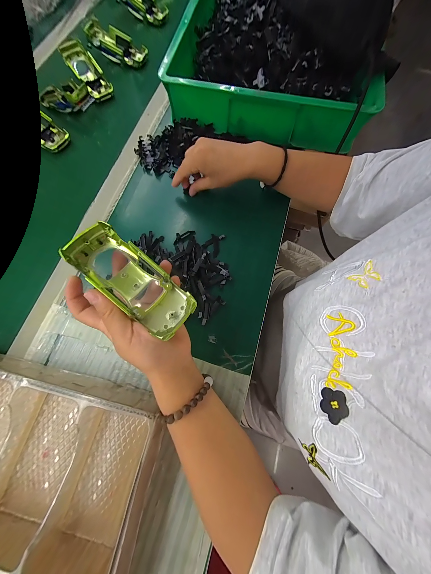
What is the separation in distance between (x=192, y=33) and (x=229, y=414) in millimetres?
678

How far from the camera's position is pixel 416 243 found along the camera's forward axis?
0.161 metres

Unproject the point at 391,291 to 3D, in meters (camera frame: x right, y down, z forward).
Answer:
(0.158, 0.004, 0.169)

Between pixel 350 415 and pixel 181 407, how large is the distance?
0.148 metres

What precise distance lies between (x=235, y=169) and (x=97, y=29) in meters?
0.548

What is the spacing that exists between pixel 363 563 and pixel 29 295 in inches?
28.23

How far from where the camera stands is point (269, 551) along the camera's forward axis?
16.1 cm

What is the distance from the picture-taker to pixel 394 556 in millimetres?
128

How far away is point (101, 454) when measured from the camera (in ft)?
0.740

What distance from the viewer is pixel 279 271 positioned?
53.2 centimetres

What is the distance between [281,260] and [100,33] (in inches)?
29.10

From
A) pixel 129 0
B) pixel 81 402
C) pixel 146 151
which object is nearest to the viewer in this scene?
pixel 81 402

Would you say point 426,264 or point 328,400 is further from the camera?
point 328,400

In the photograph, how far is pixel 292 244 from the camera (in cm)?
69.5

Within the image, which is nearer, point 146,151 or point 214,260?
point 214,260

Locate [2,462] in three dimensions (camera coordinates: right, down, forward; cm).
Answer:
(-25.3, 20.8, 22.3)

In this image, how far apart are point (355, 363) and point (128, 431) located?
0.270 meters

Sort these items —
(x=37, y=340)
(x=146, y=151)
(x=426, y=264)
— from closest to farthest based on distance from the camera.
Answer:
(x=426, y=264) < (x=37, y=340) < (x=146, y=151)

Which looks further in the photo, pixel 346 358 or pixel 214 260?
pixel 214 260

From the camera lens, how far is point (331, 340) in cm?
20.2

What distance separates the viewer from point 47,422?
0.779 ft

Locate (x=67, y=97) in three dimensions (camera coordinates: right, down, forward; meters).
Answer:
(-0.283, -0.363, 0.360)

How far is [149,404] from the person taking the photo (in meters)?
0.217
